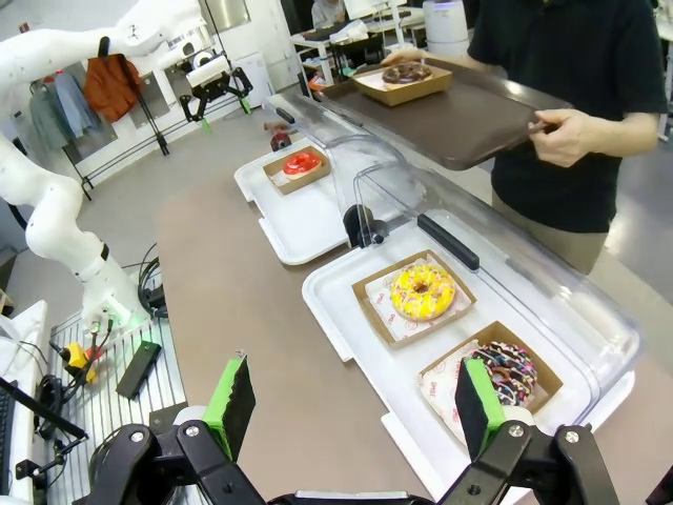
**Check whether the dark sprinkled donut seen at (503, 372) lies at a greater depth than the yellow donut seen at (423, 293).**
No

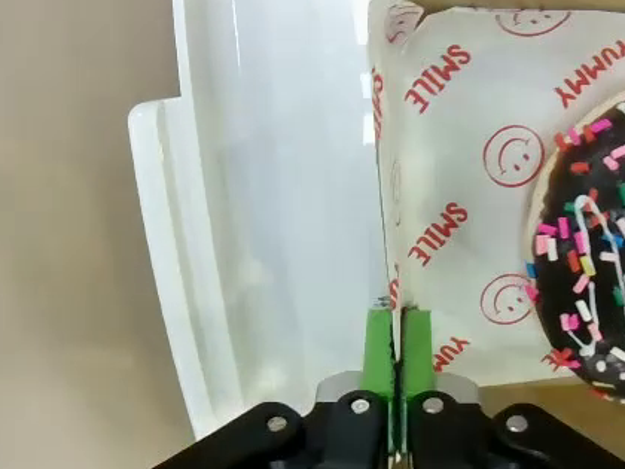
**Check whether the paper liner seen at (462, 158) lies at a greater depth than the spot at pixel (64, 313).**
No

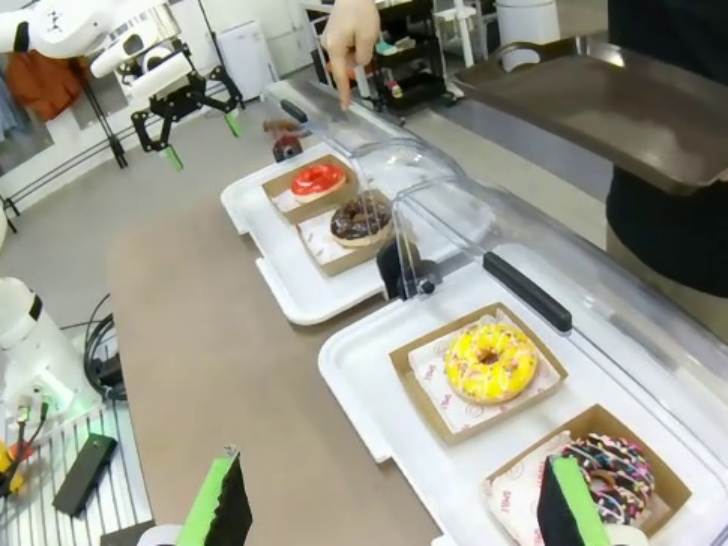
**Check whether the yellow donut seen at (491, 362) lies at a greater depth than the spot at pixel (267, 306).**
No

